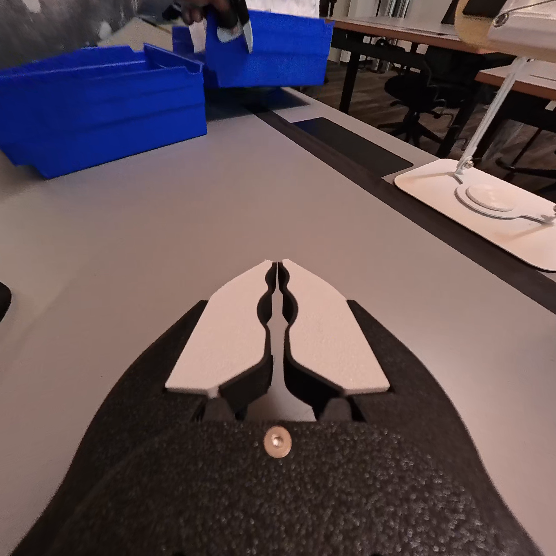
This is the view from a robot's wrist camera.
Prompt: Between the point at [116, 162] and the point at [37, 427], which is at greater depth?
Response: the point at [116, 162]

Prompt: Checking: how far is the point at [508, 133] from my camera right now, in cm? Round it.
Response: 162 centimetres

Prompt: Tell me the distance from the viewpoint to the point at [533, 153]. [cm] Round it.
Response: 214 centimetres

Prompt: Estimate how far from the lens the point at [249, 511] is. [cm] Round it.
Response: 4 centimetres

Prompt: I need the actual distance from the point at [309, 181] to the point at [249, 511], not the on-screen one. [cm] Round it.
Response: 37 centimetres

Prompt: What's the range from the camera to the point at [526, 2], in cm? Round it.
Response: 23 centimetres

